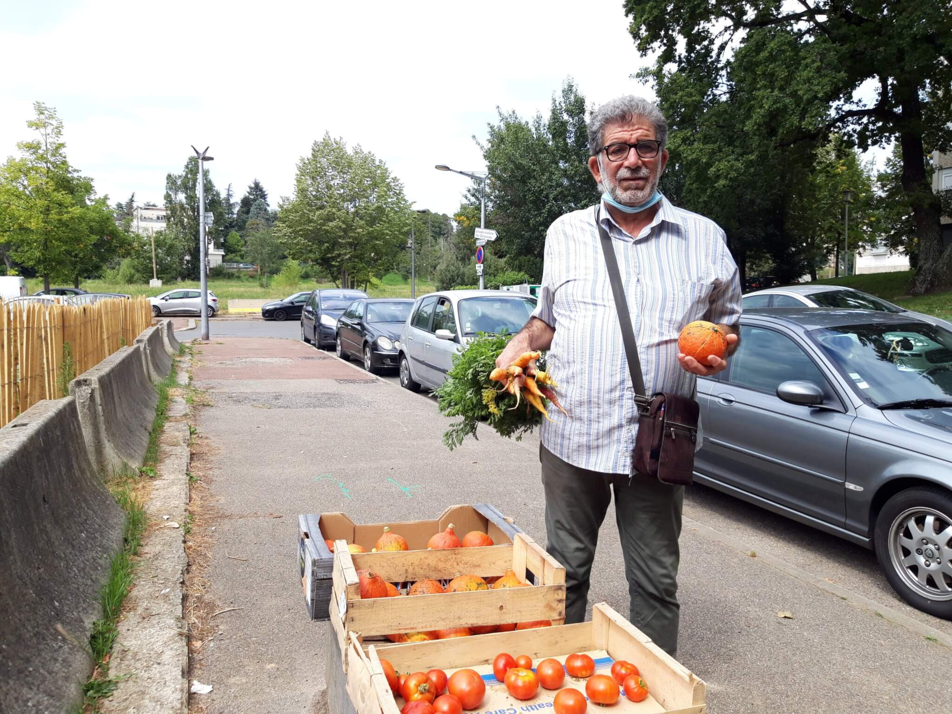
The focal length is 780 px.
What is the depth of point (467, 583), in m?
2.854
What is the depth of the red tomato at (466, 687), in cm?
225.6
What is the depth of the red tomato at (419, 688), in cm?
224.2
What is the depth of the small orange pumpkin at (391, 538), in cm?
314.8
